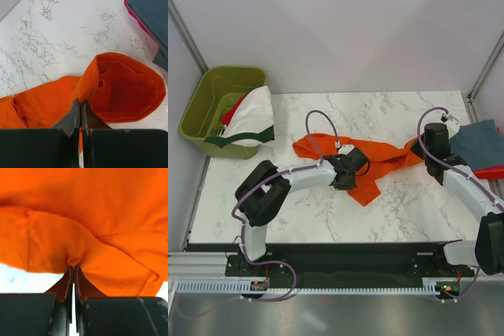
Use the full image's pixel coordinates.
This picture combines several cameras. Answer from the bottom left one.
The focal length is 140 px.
[INFO] lens-to-orange t-shirt @ (73,231) distance (meters): 0.129
[INFO] lens-to-point (117,311) distance (meters): 0.032
[INFO] lens-to-point (76,239) distance (meters): 0.132
[INFO] lens-to-point (77,275) distance (meters): 0.113
[INFO] lens-to-point (92,308) distance (meters): 0.032
[INFO] lens-to-point (139,262) distance (meters): 0.155
[INFO] point (14,235) z distance from camera (meters): 0.121
